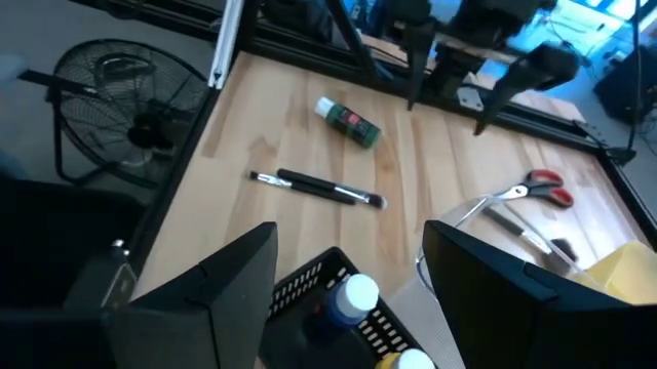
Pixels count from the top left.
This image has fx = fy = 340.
Now find how far the fan at (126, 122) is from the white cap at (356, 297).
1071 mm.
Now find how far the black basket at (380, 338) is from the green bottle at (345, 121).
287 mm.
distance camera the black basket at (380, 338)
304 mm.
Planning a pinch grasp on the white cap at (356, 297): how wide is it?
32 mm.
Tell which is farther away: the green bottle at (345, 121) or the white cap at (356, 297).
The green bottle.
